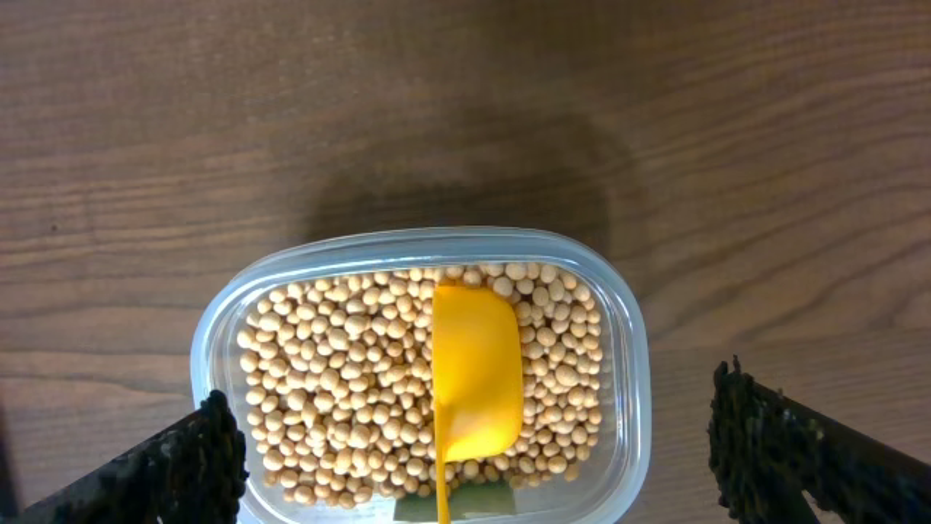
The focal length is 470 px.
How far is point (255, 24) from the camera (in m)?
0.218
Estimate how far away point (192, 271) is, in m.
0.235
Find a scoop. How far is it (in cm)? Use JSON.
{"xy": [476, 341], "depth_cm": 16.6}
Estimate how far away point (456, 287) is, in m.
0.172
